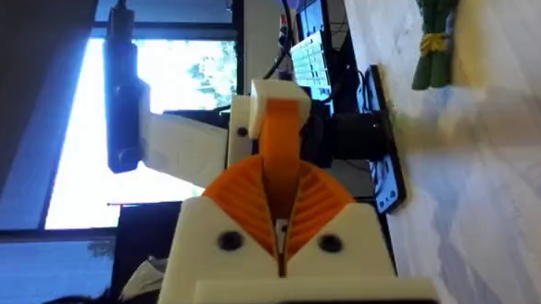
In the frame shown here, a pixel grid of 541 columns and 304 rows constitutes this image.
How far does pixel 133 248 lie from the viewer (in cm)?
194.0

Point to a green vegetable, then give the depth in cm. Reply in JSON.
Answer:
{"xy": [436, 40], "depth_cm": 29.1}

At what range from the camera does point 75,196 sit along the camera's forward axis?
2532mm

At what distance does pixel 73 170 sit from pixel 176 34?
1.531 m

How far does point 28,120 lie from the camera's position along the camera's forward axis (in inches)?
102.73

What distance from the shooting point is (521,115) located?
21.7 cm

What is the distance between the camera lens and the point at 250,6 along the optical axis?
10.998 ft

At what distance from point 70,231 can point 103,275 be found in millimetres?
398

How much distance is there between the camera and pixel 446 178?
30.3 cm

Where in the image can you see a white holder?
(274,94)

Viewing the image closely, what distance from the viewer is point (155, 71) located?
3.163 meters

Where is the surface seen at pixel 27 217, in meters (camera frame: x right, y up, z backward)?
(-1.681, -0.453, -2.371)

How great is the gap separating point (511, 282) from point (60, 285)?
266.1cm

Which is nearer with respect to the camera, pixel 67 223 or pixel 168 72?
pixel 67 223

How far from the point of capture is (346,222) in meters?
0.147

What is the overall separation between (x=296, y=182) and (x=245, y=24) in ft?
10.997

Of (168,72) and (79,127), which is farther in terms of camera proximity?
(168,72)

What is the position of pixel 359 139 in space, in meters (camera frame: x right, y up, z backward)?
(0.114, 0.016, -0.430)

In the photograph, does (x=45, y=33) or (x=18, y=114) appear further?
(x=45, y=33)
